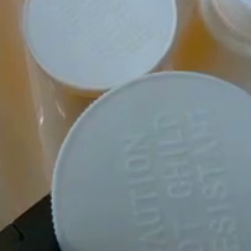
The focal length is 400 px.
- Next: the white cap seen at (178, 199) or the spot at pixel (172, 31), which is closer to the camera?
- the white cap seen at (178, 199)
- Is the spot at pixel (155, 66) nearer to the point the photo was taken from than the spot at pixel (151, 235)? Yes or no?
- no
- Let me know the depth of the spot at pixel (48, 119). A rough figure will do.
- 185 mm
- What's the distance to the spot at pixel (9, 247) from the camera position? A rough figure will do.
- 66 mm
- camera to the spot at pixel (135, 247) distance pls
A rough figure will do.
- 73 mm
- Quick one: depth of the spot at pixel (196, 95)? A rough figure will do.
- 80 mm
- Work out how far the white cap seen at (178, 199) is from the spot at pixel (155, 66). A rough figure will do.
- 52 mm
